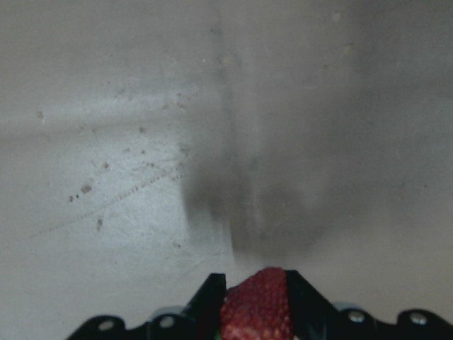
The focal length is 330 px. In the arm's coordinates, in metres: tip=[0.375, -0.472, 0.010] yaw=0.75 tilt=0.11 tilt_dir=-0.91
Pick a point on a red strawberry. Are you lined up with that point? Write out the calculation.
Red strawberry: at (255, 308)
Going straight down, the gripper lands at: (251, 280)
Error right in the image ≈ -0.001 m
Error up in the image ≈ 0.016 m (measured parallel to the ground, though from here the point appears below the landing spot)
Image right, in the arm's axes = (cos(yaw), sin(yaw)) = (cos(0.75), sin(0.75)) = (0.732, 0.682)
Image up, in the arm's axes = (-sin(yaw), cos(yaw)) = (-0.682, 0.732)
Move = error right × image right + error up × image up = -0.001 × (0.732, 0.682) + 0.016 × (-0.682, 0.732) = (-0.012, 0.011) m
Goal = tip + move = (0.375, -0.472) + (-0.012, 0.011) = (0.363, -0.461) m
Length of the move = √((-0.012)² + 0.011²) = 0.016 m
Lined up (within 0.02 m)? 0.016 < 0.02, so yes
